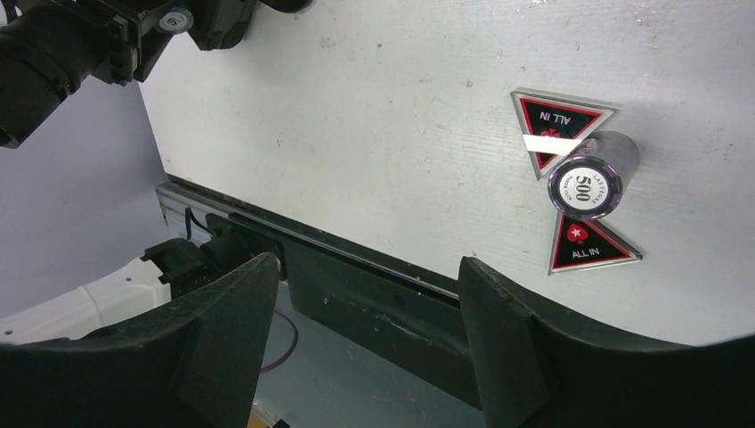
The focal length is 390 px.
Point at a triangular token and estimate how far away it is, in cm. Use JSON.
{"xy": [588, 247], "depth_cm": 29.5}
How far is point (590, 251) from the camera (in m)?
0.29
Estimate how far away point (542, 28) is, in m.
0.27
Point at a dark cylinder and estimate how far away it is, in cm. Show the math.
Pixel: (590, 177)
Opposite edges: (572, 152), (620, 200)
Span in the image = sqrt((620 - 572)^2 + (200 - 152)^2) = 68 px
True span ≈ 3.7 cm
Depth = focal length * true span / span in the image = 390 * 3.7 / 68 = 21.2 cm
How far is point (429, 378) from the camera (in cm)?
48.4
